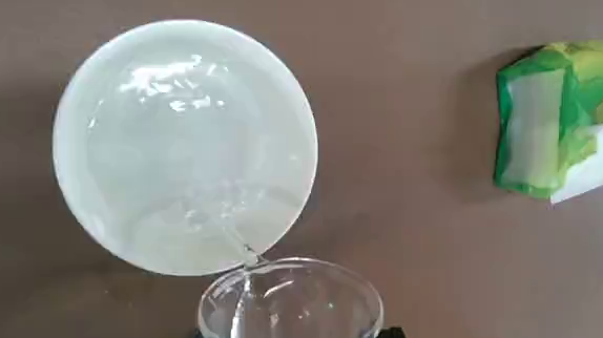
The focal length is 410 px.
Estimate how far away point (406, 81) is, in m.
0.280
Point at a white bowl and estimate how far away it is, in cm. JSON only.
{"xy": [185, 135], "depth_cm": 21.9}
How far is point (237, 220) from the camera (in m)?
0.230
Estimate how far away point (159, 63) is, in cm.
19.4
